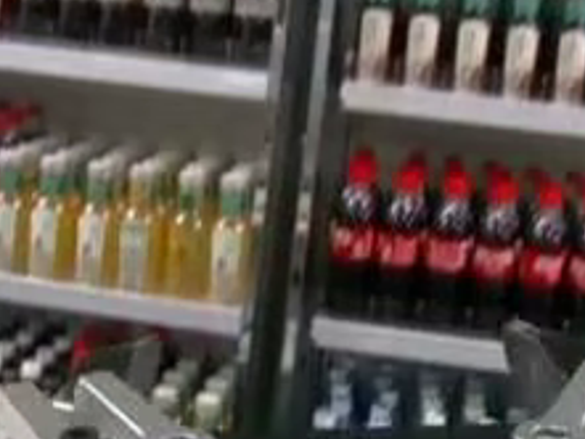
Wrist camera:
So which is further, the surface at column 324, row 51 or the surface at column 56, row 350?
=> surface at column 56, row 350
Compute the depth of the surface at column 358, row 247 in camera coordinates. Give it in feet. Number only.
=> 4
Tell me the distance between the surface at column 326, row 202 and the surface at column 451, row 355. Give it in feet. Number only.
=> 1
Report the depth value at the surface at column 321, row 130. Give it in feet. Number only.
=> 4
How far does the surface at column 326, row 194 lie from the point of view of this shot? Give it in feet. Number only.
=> 4
